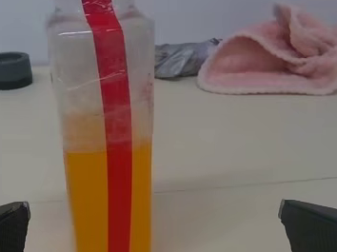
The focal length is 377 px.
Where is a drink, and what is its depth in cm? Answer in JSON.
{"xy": [107, 209], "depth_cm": 18.6}
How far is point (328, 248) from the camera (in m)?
0.082
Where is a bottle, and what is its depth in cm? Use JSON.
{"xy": [102, 123], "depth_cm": 16.4}
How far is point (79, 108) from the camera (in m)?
0.160
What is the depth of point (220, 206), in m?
0.268
